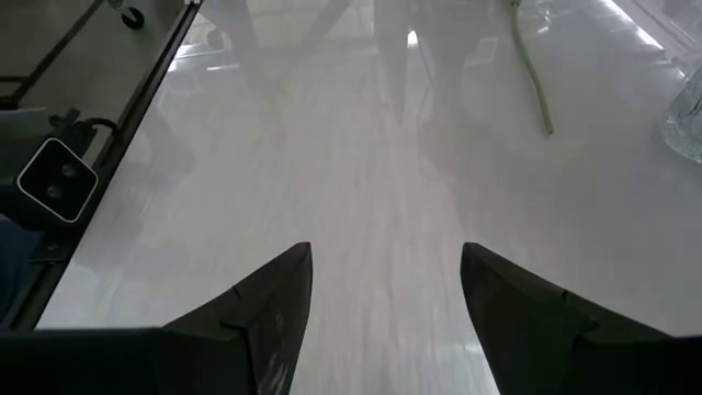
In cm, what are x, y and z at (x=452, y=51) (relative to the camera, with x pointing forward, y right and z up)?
(33.8, 9.3, 14.2)

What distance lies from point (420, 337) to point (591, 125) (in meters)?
0.212

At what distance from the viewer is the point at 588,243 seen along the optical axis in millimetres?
206

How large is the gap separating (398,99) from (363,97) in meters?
0.030

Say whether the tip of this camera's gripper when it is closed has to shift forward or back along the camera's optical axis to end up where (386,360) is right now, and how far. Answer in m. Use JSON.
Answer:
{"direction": "forward", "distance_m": 0.065}

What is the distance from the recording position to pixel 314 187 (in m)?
0.245

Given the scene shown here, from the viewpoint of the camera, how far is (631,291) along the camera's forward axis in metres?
0.188

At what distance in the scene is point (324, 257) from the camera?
0.211 metres

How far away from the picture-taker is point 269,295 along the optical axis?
0.070 m

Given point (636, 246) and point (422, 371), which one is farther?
point (636, 246)

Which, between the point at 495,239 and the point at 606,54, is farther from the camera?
the point at 606,54

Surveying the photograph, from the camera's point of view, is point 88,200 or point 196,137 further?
point 196,137

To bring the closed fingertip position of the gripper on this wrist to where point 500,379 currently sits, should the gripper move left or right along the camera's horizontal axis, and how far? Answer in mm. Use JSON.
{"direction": "right", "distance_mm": 23}

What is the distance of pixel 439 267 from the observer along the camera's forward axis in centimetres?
20.3

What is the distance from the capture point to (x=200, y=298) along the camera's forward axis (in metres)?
0.200

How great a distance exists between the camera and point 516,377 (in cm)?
7.6

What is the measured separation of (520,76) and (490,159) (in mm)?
109

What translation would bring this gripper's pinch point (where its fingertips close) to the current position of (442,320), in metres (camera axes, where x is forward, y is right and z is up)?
(0.075, 0.035, -0.045)

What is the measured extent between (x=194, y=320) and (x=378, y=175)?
0.197 meters

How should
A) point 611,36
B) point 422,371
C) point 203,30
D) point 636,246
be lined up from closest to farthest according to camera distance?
1. point 422,371
2. point 636,246
3. point 611,36
4. point 203,30

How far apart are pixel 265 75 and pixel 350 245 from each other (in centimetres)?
20.3

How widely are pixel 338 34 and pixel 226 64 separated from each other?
11.8 cm

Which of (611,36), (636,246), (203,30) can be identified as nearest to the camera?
(636,246)

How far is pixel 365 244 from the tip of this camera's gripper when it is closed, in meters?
0.107

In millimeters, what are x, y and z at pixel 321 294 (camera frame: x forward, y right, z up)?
(198, -19, -53)

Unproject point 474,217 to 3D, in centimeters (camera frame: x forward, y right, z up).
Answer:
(22.2, 7.5, -1.2)

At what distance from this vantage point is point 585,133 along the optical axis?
26.1cm
